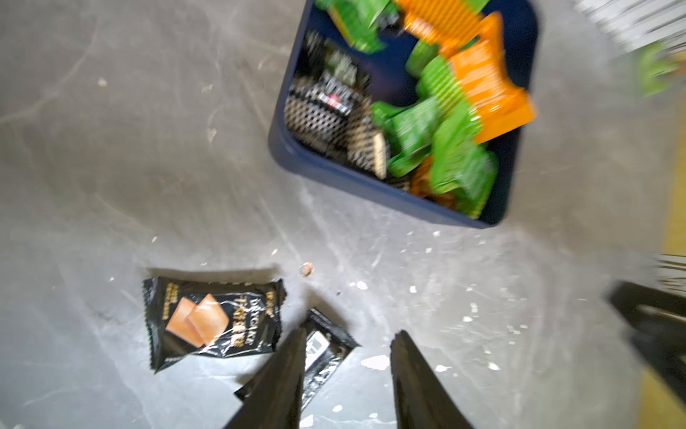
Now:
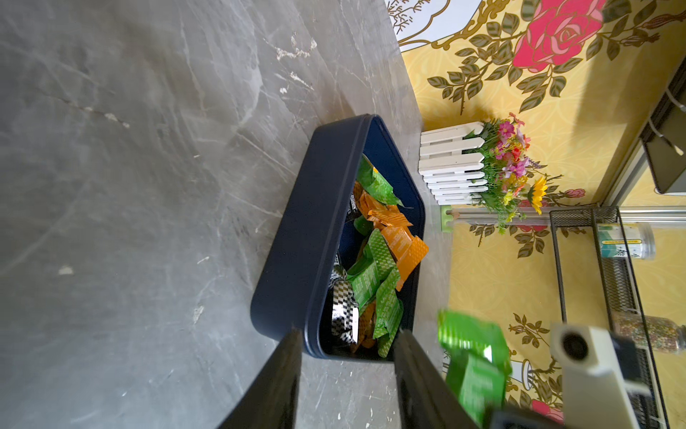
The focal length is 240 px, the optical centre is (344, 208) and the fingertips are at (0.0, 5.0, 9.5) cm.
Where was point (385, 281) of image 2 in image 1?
[450, 121]
